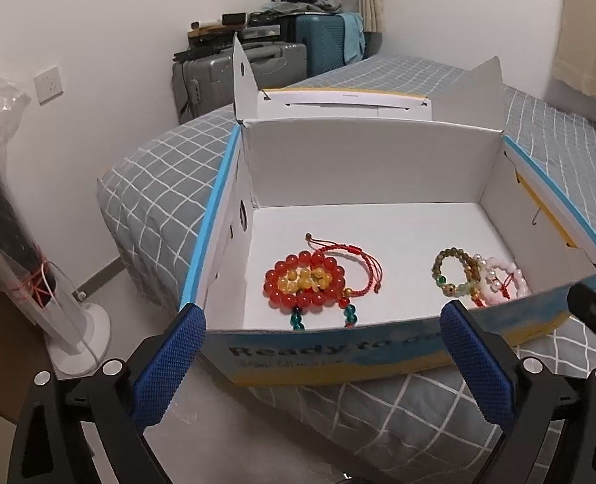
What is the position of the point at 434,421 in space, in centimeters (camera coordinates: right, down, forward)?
(11.0, 15.3, 19.3)

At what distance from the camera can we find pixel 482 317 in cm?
14.6

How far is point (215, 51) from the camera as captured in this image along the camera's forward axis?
2.513 feet

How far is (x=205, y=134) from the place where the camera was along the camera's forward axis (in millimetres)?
532

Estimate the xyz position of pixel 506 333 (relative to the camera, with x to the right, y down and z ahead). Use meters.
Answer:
(0.162, 0.076, 0.180)

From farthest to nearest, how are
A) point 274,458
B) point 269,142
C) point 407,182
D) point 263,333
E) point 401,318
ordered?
point 274,458 > point 407,182 > point 269,142 > point 401,318 > point 263,333

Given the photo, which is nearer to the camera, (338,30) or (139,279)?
(139,279)

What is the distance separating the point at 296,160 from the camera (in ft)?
1.070

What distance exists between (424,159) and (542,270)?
19.9 cm

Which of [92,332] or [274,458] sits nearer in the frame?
[274,458]

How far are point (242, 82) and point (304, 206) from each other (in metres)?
0.182

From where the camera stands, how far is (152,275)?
0.407 meters

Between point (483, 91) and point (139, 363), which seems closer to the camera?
point (139, 363)

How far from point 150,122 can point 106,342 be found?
75.4 centimetres

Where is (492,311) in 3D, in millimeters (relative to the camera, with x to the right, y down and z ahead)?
(114, 43, 143)

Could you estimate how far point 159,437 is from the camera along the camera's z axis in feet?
1.986

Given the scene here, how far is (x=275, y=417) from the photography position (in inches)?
26.14

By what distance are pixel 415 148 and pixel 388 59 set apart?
1.076 meters

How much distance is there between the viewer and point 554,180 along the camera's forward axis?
464mm

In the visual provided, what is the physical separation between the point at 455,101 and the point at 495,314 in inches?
16.59

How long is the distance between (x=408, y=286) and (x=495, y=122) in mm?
262

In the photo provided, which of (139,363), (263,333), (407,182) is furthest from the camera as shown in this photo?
(407,182)

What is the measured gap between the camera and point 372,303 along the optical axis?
0.271 m
